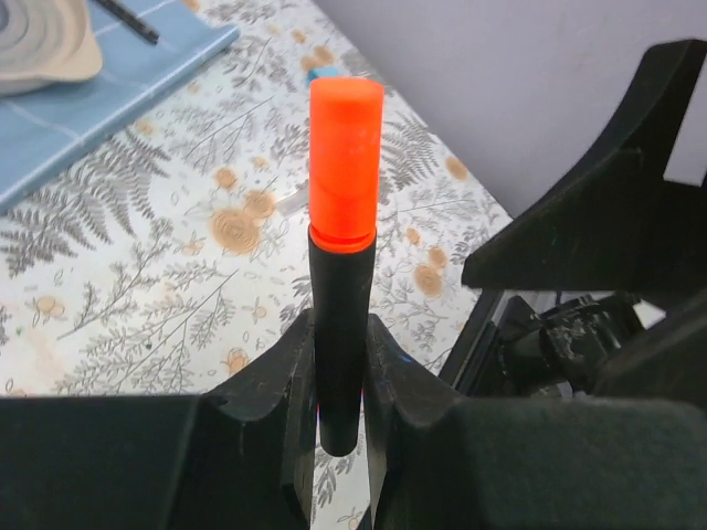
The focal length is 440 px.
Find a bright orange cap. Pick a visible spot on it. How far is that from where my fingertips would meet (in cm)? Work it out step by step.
Where the fingertips would meet: at (340, 321), depth ≈ 14.9 cm
Bright orange cap: at (345, 104), depth ≈ 8.1 cm
Ahead = object depth - fingertip depth = 8.1 - 14.9 = -6.8 cm
Right of the fingertips ≈ 0.1 cm
Down from the fingertips ≈ -4.9 cm
Straight-line distance = √(ahead² + right² + down²) = √((-6.8)² + 0.1² + (-4.9)²) = 8.4 cm
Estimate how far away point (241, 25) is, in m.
0.51
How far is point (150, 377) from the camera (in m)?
0.29
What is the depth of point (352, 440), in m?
0.13
